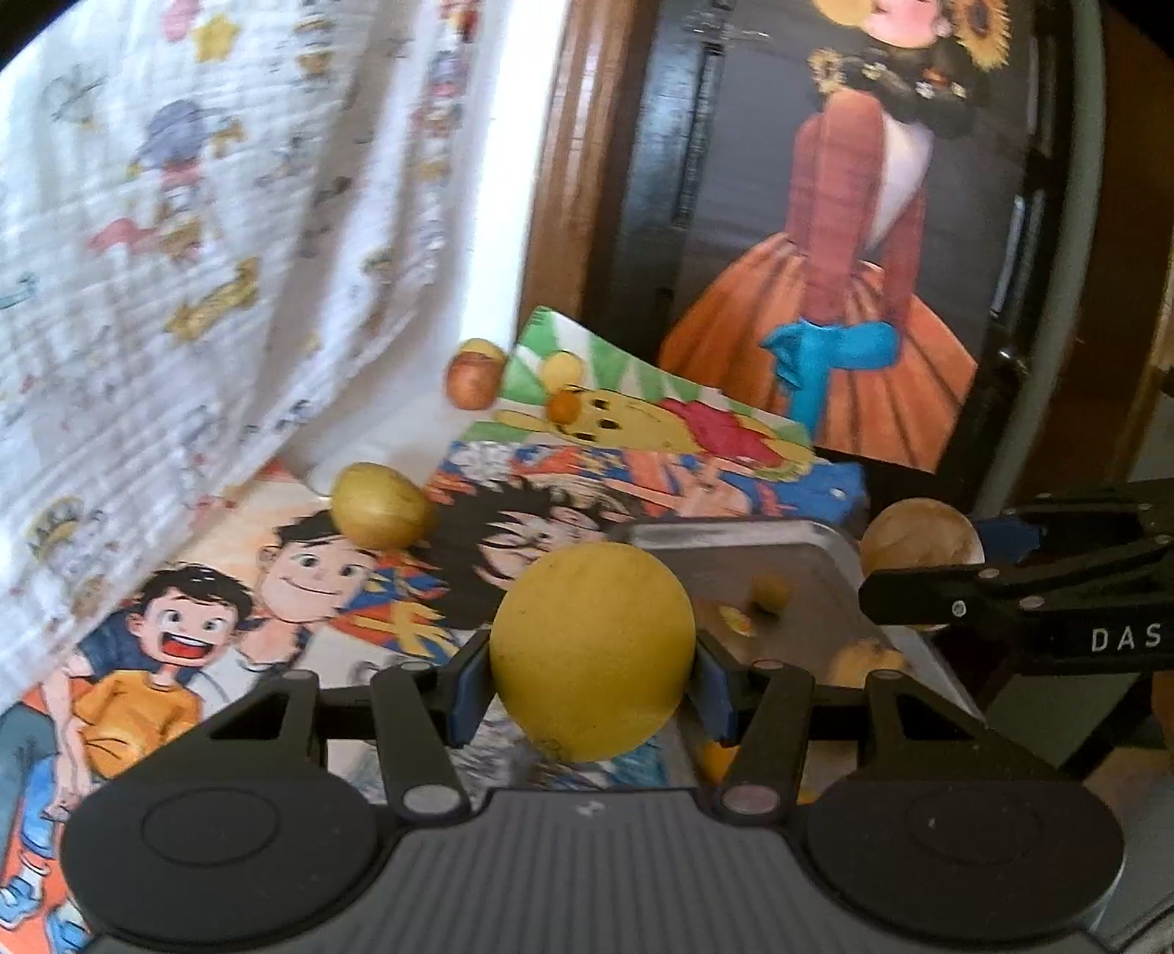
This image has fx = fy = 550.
**Question:** Which way would you flick the orange-gowned figure painting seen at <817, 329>, right or left from the camera's view, to widen its gap to the round yellow fruit seen at <593, 637>?
**Answer:** right

**Question:** Which way would a fan aimed from the round yellow fruit seen at <593, 637> at the orange-gowned figure painting push the air, right or left as seen by the camera?
**Answer:** right

**Question:** Flicking between left and right images of a stereo camera here, which would appear to jump less: the orange-gowned figure painting or the round yellow fruit seen at <593, 637>?
**Answer:** the orange-gowned figure painting

